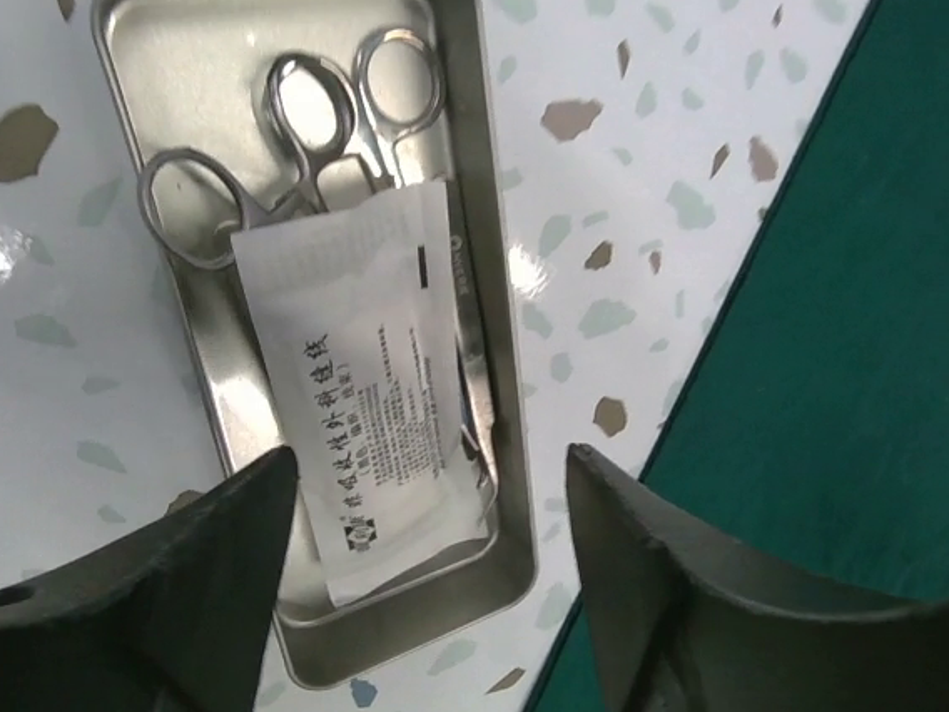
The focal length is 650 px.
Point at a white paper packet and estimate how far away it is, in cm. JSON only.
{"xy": [393, 430], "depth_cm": 20.5}
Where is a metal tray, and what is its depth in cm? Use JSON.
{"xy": [187, 34], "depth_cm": 15.9}
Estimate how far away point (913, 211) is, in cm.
29.3
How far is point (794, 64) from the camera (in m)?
0.24
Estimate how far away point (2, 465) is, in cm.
17.1
